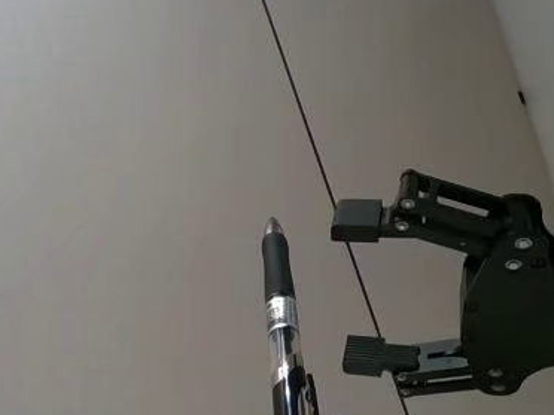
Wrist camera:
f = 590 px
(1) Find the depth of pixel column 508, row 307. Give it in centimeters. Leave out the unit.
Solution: 22.1
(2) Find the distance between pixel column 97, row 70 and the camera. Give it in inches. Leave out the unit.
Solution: 17.6
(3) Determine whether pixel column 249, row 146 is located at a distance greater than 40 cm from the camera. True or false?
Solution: true
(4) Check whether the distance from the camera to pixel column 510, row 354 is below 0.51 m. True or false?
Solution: true
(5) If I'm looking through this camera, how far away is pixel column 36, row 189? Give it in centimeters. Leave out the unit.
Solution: 39.2
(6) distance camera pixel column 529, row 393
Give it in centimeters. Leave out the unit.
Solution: 64.9
